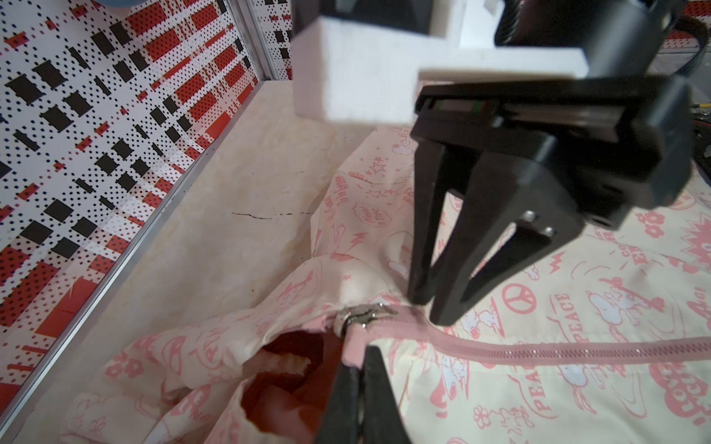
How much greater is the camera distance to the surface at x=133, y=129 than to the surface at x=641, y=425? 19.7cm
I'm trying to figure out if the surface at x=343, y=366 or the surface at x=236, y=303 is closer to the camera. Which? the surface at x=343, y=366
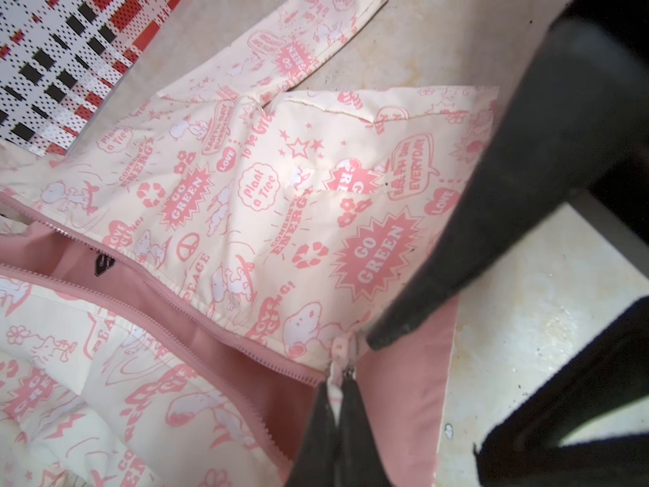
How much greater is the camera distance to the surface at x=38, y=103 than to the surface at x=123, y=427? 27.5cm
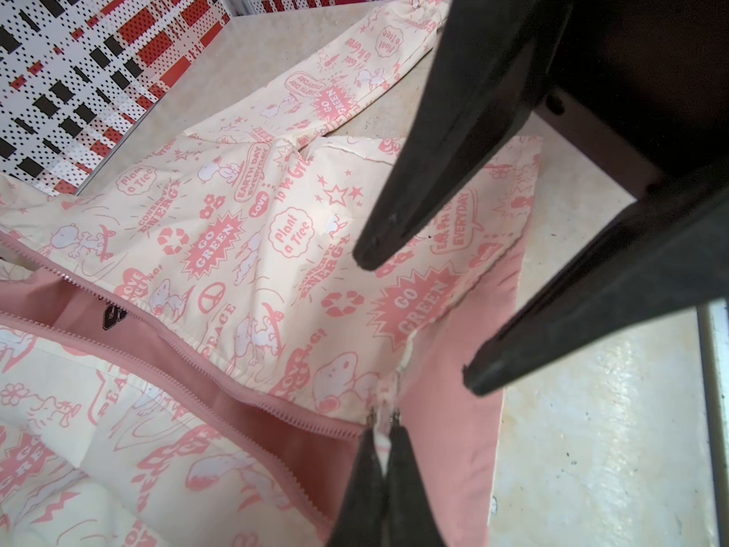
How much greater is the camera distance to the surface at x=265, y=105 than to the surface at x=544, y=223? 16.5cm
